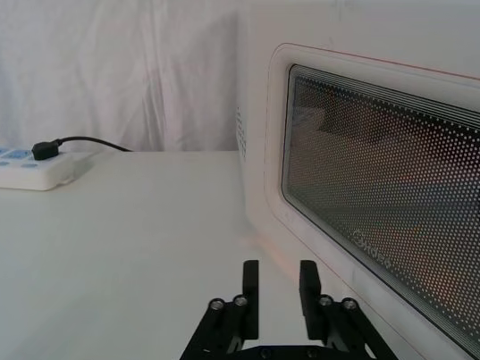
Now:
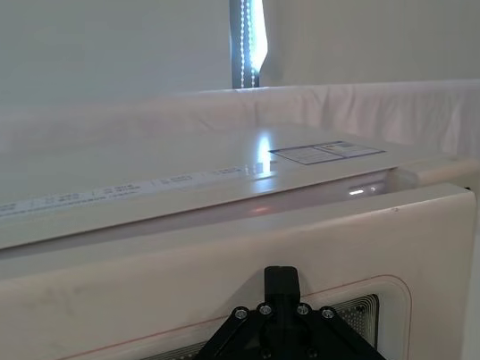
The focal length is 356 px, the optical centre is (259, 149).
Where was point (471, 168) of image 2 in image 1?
out of view
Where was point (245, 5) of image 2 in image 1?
out of view
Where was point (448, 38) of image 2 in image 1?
out of view
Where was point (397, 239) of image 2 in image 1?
out of view
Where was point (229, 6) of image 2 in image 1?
out of view
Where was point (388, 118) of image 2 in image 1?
out of view
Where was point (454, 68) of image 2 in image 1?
out of view
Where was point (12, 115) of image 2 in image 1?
out of view
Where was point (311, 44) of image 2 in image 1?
out of view
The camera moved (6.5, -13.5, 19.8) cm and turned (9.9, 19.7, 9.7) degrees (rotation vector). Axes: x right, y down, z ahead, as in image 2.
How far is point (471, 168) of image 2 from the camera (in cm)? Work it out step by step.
Same point in image 1: out of view, so can't triangulate
Depth ~ 29.9 cm
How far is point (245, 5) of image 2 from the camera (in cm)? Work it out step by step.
Same point in image 1: out of view, so can't triangulate
Depth ~ 78.4 cm
